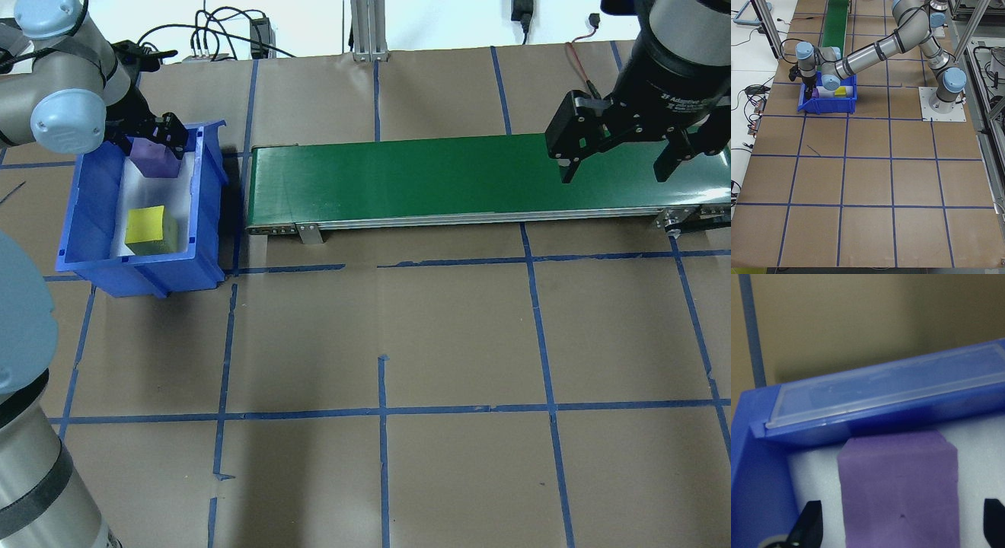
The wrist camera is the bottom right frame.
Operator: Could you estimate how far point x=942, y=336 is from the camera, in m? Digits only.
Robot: 0.22
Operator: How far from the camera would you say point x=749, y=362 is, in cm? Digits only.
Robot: 23
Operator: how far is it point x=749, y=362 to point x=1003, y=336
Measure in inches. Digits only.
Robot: 8
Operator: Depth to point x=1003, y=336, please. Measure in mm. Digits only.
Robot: 211
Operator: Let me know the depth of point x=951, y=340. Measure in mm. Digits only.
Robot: 215
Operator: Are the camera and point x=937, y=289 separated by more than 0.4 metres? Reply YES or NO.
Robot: NO
